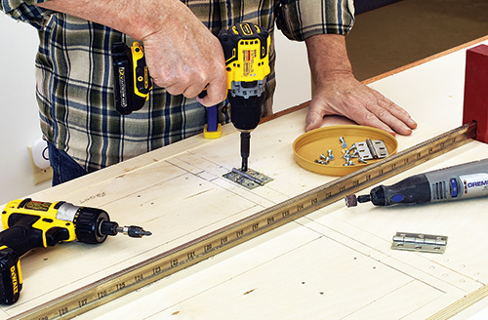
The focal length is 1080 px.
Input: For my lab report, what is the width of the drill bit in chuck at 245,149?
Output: 1 cm
